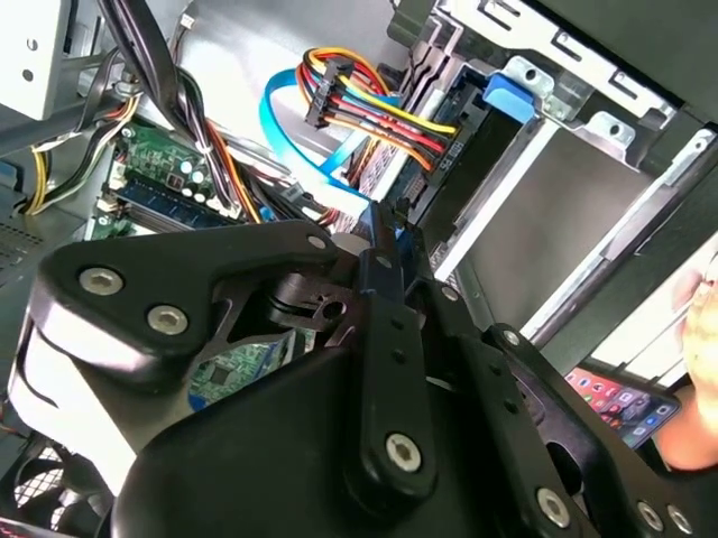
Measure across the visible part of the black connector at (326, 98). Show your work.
Real size ≈ 2.5 cm
Opposite edges: (315, 128), (343, 58)
Apparent size = √((343 − 315)² + (128 − 58)²) = 75 px
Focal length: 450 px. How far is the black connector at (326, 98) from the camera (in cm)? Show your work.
Depth = focal length × real size / apparent size = 450 × 2.5 / 75 = 15.0 cm
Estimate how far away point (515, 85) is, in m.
0.145
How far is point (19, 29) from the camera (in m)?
0.133
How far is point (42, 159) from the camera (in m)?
0.275
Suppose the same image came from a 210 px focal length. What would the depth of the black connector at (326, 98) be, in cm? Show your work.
Depth = focal length × real size / apparent size = 210 × 2.5 / 75 = 7.0 cm
